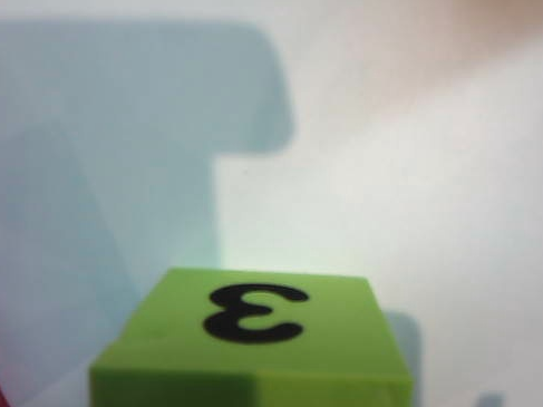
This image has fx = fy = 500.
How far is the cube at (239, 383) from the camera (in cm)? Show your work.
Physical size ≈ 4.9 cm
Edge pixels: (89, 383), (411, 383)
Size in the image = 411 - 89 = 322 px
Distance from the camera = focal length × physical size / size in the image = 500 × 4.9 / 322 = 7.6 cm
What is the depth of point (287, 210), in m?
0.123
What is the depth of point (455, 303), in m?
0.128
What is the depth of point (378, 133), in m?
0.119
